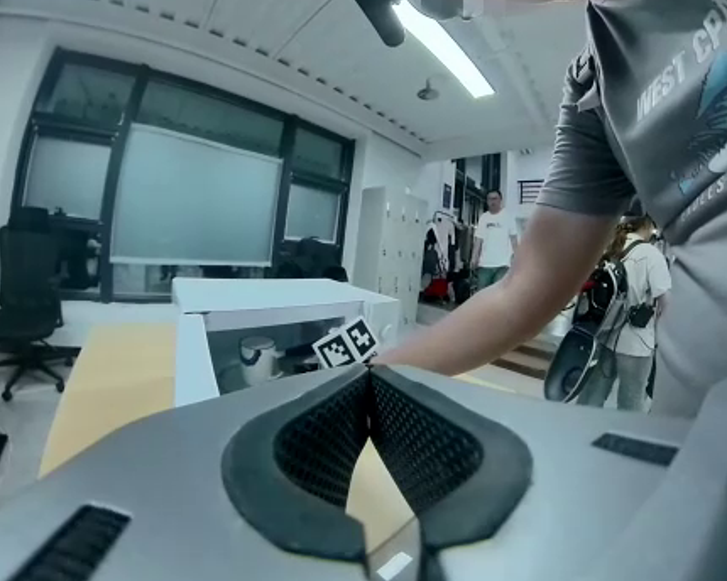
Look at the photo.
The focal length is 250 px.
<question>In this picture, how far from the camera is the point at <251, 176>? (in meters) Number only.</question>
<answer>2.516</answer>
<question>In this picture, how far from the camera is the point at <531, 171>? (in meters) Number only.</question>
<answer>4.393</answer>
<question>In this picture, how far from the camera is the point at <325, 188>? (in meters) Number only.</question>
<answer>3.134</answer>
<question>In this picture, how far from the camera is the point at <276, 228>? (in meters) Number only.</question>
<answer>2.791</answer>
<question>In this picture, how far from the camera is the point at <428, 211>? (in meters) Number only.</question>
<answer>4.143</answer>
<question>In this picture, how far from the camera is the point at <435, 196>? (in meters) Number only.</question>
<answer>4.243</answer>
